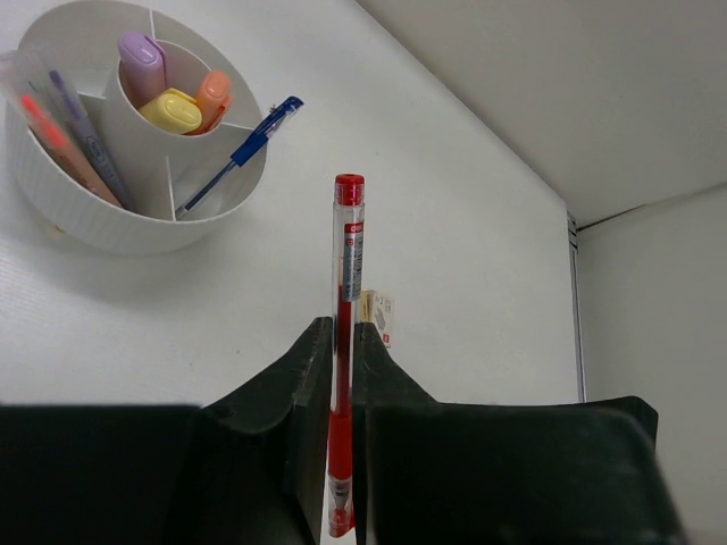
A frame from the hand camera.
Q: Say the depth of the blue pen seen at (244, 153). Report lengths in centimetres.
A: 30.4 cm.
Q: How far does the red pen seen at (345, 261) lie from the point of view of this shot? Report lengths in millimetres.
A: 137 mm.
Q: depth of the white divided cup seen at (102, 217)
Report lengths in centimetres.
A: 24.6 cm.
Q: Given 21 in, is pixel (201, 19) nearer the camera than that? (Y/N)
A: Y.
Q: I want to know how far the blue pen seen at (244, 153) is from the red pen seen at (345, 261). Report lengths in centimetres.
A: 20.0 cm.
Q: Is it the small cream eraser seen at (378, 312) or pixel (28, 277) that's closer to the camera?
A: Pixel (28, 277).
